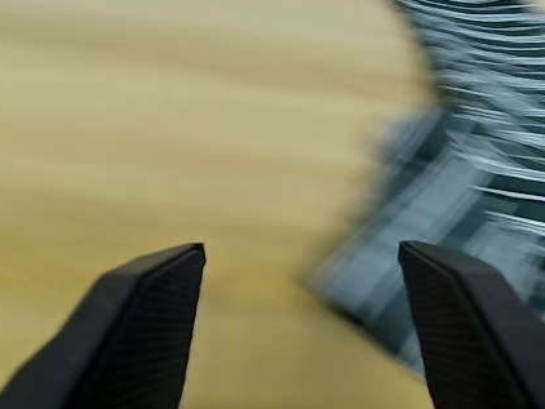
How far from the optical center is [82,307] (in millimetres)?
62

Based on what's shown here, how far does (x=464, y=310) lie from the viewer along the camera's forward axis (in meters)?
0.06

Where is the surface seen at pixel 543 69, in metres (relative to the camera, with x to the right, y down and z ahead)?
(0.188, -0.094, 0.282)

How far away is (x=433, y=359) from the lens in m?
0.08

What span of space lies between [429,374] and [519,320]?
0.03m

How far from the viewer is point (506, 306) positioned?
62 mm

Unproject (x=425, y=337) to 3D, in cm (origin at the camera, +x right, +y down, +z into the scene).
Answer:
(3.5, 3.0, 8.7)

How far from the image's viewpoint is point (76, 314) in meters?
0.06

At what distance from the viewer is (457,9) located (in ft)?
1.06

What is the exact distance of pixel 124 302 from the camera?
6.3 centimetres

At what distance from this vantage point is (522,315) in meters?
0.06

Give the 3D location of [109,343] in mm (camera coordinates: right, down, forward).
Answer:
(-24, 21, 57)

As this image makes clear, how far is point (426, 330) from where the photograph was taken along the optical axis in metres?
0.09
